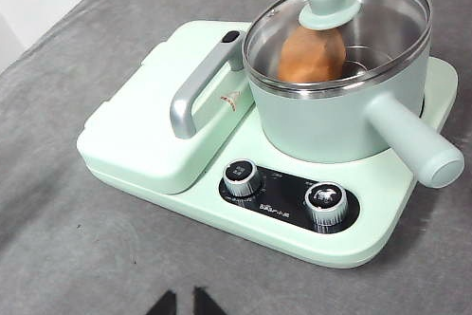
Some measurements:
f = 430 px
Q1. quick check: the long side handle or the bare table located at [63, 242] closer to cam? Return JSON.
A1. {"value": "long side handle"}

Q2. Actual length of the long side handle, please. Answer in inches. No need to be exact. Return JSON.
A2. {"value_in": 3}

Q3. Please determine how far apart the bare table and the potato located at [310, 55] are. Answer in inches. No need to be exact. Return JSON.
A3. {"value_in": 14}

Q4. What's the as-the-crow-flies distance from the pot located at [336, 108] to the lid located at [336, 34]? Answer in inches. No need to be exact. Return JSON.
A4. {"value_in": 3}

Q5. Guess how far the pot is from the lens. Answer in inches. No need to be exact. Return JSON.
A5. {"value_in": 14}

Q6. Give me the depth of the lid. Answer in inches. No need to be exact. Return JSON.
A6. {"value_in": 15}

